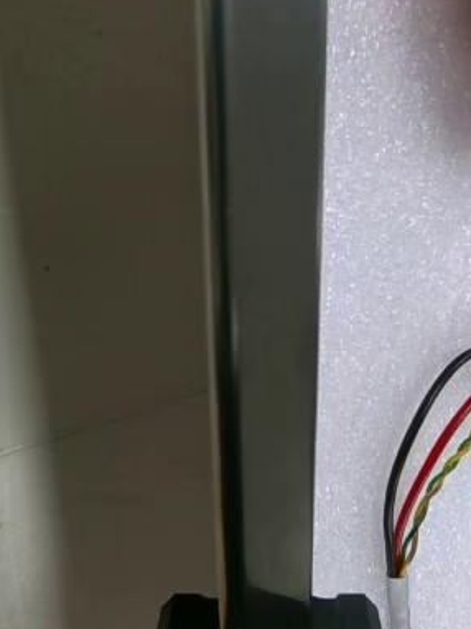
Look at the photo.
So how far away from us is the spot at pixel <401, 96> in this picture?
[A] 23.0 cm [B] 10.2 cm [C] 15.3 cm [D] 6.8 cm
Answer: [C]
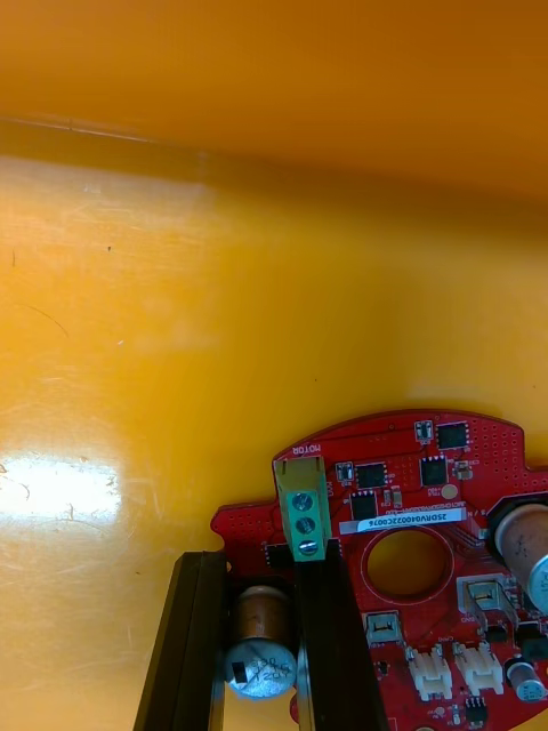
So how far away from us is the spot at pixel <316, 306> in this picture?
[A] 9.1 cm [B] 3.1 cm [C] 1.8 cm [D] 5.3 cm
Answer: [A]
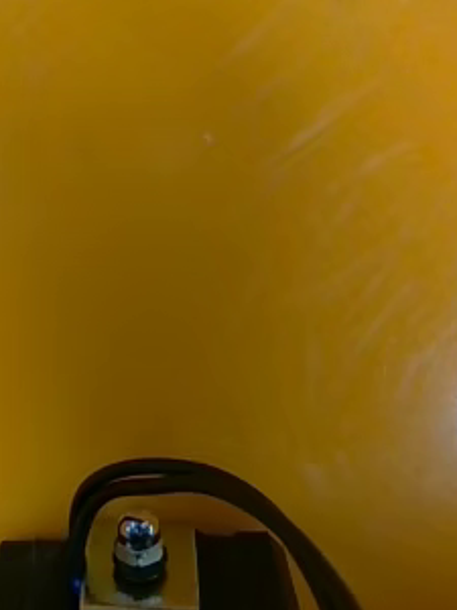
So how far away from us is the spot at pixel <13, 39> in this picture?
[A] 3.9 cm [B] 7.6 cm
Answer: [B]
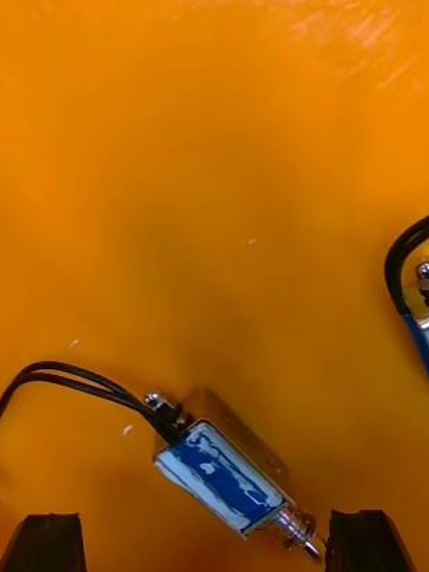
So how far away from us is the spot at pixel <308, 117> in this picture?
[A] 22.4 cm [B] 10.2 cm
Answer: [B]
